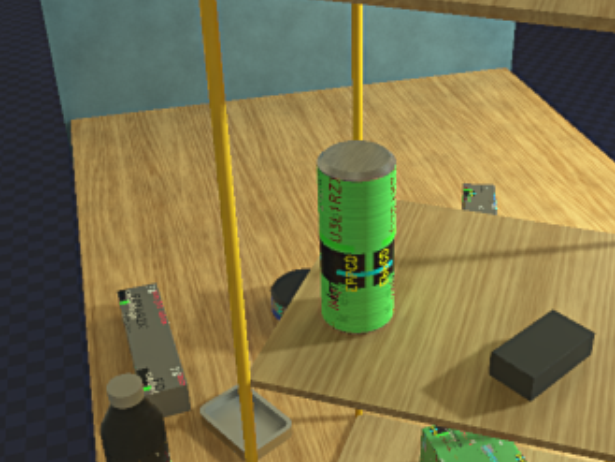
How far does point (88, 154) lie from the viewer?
1.490 m

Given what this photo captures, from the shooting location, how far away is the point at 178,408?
97.3 cm

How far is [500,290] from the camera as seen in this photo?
674mm

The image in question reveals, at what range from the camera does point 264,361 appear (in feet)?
2.029

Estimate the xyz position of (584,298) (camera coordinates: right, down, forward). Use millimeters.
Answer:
(212, 52, 662)

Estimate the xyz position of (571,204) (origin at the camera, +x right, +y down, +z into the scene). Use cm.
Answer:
(40.0, -3.9, 130.8)

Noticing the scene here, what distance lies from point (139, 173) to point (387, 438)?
0.691 m

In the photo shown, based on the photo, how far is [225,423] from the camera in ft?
3.141

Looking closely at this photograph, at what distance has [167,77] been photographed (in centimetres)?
160.2

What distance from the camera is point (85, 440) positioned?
2.018 meters

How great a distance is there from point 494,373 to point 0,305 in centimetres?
207.9

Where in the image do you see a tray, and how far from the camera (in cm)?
(228,429), 95.0 cm

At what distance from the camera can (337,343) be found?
63.1 centimetres

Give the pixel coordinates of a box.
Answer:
[541, 354]

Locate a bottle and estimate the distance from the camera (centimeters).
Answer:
(137,455), 80.1 centimeters
